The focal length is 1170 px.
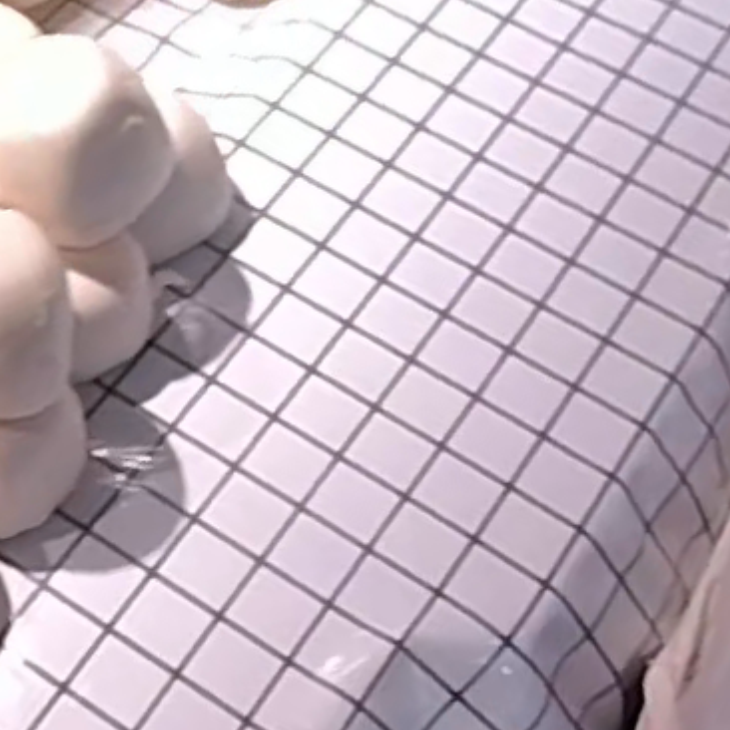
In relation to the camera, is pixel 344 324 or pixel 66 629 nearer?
pixel 66 629

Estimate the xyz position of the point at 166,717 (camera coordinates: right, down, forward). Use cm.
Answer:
(-9.3, 16.5, 53.3)

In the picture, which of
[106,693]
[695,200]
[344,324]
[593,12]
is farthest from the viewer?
[593,12]

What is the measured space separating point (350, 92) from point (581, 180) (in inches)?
5.82

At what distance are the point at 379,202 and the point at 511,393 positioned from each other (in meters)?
0.142

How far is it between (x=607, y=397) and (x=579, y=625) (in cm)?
12.4

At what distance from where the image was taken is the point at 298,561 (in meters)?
0.576

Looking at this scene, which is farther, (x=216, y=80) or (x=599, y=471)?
(x=216, y=80)

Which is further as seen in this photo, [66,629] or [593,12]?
[593,12]

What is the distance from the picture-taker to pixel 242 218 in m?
0.683

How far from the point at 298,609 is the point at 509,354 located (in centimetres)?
18.6

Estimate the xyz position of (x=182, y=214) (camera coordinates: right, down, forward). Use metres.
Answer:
(-0.099, -0.081, 0.639)

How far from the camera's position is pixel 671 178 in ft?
2.376

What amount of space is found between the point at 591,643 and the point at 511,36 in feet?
1.263

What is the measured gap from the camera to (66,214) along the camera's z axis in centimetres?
54.4

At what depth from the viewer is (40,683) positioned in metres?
0.536

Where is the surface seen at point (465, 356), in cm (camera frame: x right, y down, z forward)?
(5.4, -0.4, 64.6)

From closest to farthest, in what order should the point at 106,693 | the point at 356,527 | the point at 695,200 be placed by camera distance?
the point at 106,693 → the point at 356,527 → the point at 695,200

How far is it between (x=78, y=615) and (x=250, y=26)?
421mm

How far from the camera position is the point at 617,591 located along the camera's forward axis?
617 millimetres

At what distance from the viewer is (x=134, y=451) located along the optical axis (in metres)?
0.599

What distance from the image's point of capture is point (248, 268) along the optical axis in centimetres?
66.5

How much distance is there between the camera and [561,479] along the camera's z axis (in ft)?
2.011
